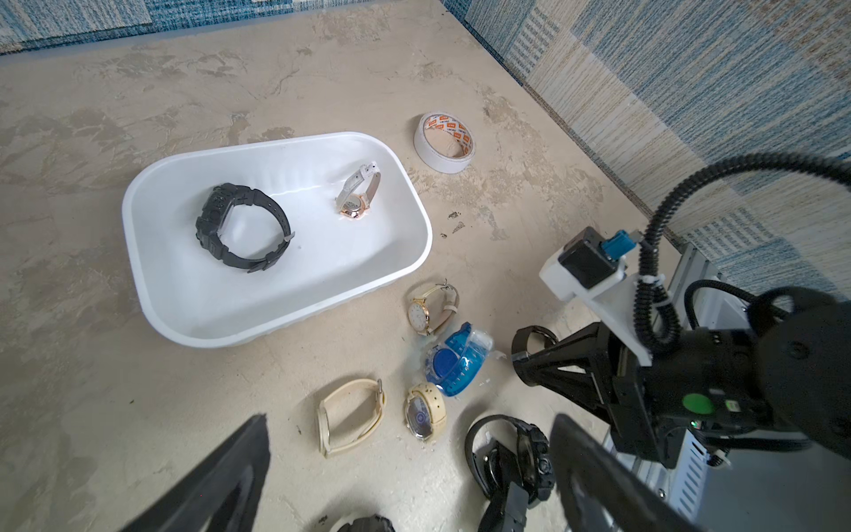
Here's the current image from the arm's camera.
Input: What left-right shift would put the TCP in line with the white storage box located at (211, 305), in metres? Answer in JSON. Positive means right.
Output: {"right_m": -0.181}
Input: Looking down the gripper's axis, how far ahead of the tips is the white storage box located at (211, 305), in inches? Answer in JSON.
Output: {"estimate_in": 6.3}
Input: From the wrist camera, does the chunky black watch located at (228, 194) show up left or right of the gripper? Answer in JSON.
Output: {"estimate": "left"}
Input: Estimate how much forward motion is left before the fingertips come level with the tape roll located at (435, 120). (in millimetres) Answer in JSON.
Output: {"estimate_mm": 421}
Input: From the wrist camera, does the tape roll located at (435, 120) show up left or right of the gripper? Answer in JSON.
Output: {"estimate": "right"}
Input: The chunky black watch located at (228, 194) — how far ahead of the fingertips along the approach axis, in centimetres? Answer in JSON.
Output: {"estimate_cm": 20.2}
